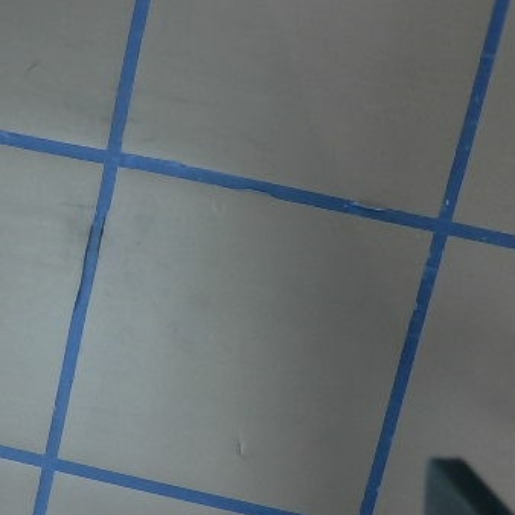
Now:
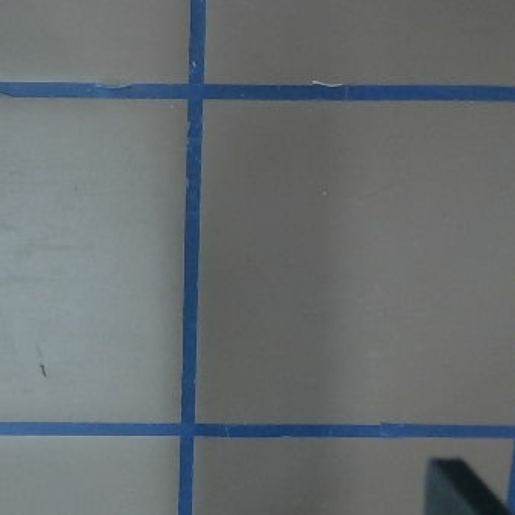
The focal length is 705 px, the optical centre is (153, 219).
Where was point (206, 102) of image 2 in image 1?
[450, 238]
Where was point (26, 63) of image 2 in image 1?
[295, 171]
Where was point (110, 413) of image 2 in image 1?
[291, 503]
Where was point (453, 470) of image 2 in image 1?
on the gripper
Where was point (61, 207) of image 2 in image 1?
[294, 305]
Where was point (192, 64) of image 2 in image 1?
[445, 202]
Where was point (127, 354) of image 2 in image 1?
[320, 451]
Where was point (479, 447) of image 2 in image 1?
out of view
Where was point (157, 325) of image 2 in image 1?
[356, 430]
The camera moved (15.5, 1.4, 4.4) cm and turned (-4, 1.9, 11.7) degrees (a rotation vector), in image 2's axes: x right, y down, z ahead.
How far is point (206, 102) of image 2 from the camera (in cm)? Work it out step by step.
In image 1: (450, 238)
Lens distortion: small
Corrected for the turn = (450, 238) rotated by (4, -1.9, -11.7) degrees = (417, 131)
Shift in x = 417 - 206 = 211 px
Pixels from centre = 417 - 153 = 264 px
Depth = (focal length × move right - pixels from centre × move ahead) / shift = (705 × 15.5 - 264 × 4.4) / 211 = (10927.5 - 1161.6) / 211 = 9765.9 / 211 = 46.3 cm
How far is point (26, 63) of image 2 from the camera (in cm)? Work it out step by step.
In image 1: (295, 171)
Lens distortion: small
Corrected for the turn = (295, 171) rotated by (4, -1.9, -11.7) degrees = (254, 96)
Shift in x = 254 - 26 = 228 px
Pixels from centre = 254 - 153 = 101 px
Depth = (focal length × move right - pixels from centre × move ahead) / shift = (705 × 15.5 - 101 × 4.4) / 228 = (10927.5 - 444.4) / 228 = 10483.1 / 228 = 46.0 cm
